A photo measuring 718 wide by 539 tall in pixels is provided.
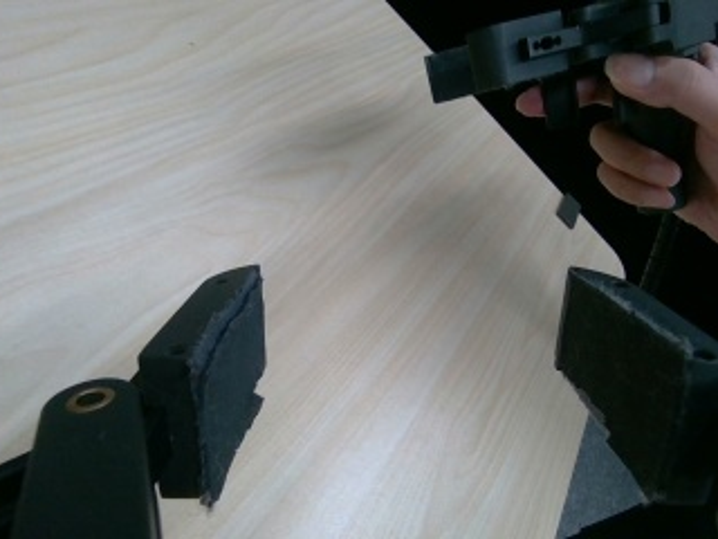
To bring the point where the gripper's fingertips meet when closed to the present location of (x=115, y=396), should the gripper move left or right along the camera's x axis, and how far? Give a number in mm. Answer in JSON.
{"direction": "left", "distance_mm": 45}

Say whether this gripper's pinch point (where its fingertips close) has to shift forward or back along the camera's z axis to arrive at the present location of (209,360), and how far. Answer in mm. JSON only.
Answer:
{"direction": "back", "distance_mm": 40}

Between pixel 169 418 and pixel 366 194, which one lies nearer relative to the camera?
pixel 169 418

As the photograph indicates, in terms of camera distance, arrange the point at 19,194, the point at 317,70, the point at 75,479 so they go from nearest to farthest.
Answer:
the point at 75,479 < the point at 19,194 < the point at 317,70

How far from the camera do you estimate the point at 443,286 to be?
311mm

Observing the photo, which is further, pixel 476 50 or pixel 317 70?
pixel 317 70

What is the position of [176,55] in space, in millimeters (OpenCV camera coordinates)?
(-107, -125, 286)

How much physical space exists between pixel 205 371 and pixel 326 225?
8.48 inches

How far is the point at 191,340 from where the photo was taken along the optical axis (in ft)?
0.237

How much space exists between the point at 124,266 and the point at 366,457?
13.8cm

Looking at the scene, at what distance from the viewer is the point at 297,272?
10.12 inches

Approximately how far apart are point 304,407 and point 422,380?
74mm

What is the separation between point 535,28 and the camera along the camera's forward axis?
19.7 centimetres

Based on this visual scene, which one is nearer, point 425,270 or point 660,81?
point 660,81

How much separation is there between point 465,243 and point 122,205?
221 millimetres

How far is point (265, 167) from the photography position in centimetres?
28.0

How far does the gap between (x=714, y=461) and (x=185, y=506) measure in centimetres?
17.1

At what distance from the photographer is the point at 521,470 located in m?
0.271

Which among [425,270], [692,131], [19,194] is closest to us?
[19,194]

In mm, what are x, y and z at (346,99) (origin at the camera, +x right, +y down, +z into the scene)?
(-9, -123, 353)

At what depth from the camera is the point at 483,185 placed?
1.300 feet

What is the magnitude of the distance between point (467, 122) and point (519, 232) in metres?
0.115

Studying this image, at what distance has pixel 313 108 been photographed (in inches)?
12.92

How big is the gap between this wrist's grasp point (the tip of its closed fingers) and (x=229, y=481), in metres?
0.126

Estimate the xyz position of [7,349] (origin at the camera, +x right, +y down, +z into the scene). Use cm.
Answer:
(-12.5, 2.8, 17.5)

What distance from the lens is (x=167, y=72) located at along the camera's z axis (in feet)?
0.904

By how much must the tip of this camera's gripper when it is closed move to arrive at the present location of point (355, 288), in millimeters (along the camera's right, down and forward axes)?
(-14, 3, 160)
